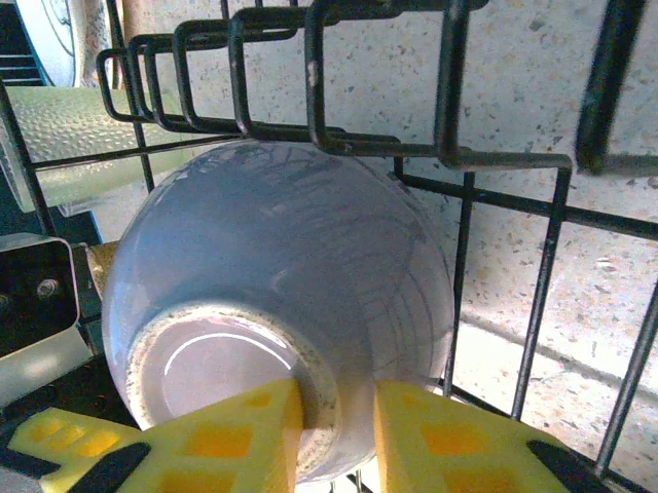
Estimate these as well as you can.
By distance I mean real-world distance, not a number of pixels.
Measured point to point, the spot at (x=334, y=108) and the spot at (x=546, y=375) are fourteen centimetres apart.
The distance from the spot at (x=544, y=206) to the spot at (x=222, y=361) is eleven centimetres.
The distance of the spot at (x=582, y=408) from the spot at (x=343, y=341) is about eleven centimetres.
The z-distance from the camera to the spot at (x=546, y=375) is fifteen centimetres.
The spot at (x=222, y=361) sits nine centimetres from the camera.
